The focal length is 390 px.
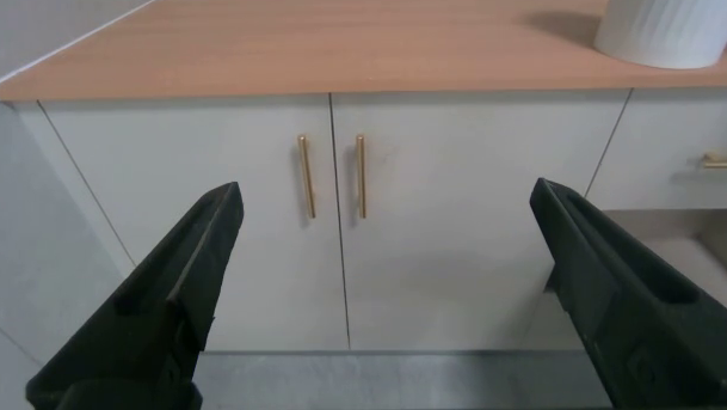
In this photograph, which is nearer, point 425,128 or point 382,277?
point 425,128

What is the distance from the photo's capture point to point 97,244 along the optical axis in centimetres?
70.3

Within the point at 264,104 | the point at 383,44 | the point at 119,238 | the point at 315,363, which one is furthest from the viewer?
the point at 315,363

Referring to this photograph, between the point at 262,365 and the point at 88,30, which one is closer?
the point at 88,30

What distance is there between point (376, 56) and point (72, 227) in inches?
22.76

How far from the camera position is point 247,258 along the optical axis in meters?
0.74

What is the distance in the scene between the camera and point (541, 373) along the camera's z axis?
1009mm

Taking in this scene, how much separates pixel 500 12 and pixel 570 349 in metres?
0.88

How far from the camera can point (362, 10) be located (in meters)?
0.82

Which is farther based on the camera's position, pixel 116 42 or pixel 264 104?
pixel 116 42

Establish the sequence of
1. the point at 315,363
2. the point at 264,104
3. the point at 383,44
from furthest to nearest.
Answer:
the point at 315,363, the point at 383,44, the point at 264,104

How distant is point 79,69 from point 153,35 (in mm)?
180

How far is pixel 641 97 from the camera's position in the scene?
53.4cm

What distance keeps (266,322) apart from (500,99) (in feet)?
2.19

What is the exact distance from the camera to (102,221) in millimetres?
680

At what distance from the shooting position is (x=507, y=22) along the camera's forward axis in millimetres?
729

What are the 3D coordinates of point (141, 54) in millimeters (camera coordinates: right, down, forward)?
(-348, -237, 608)

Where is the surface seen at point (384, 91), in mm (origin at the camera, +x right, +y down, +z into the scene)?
(30, -150, 514)

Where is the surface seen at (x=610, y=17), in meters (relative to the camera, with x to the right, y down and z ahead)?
(0.345, -0.261, 0.538)

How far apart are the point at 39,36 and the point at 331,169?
49.8 centimetres

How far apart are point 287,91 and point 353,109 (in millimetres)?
93

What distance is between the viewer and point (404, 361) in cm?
104.1

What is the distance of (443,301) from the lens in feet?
2.73
